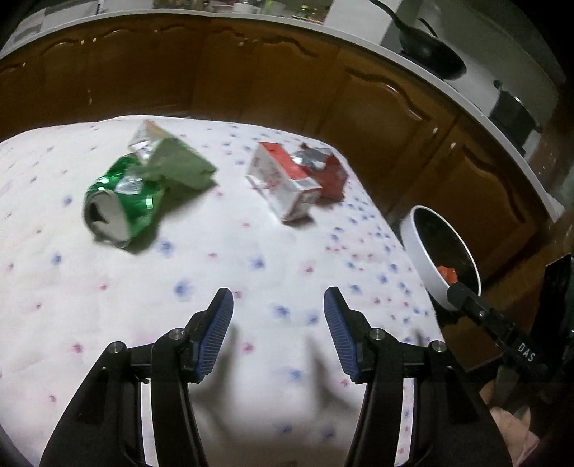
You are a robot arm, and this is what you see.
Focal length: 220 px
the white-and-red carton located at (x=283, y=184) physical width	52 mm.
